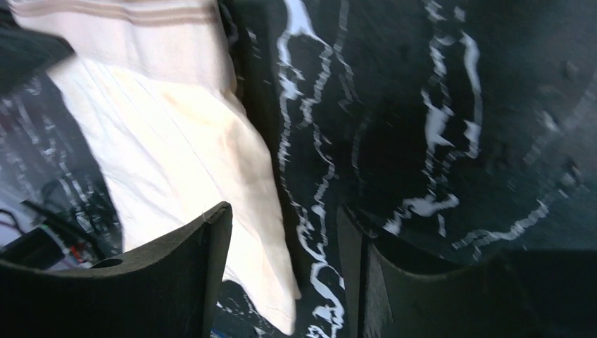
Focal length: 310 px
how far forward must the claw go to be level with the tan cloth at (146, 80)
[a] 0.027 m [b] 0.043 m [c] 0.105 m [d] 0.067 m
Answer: d
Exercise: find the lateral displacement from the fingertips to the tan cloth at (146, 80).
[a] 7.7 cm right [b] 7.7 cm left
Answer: b
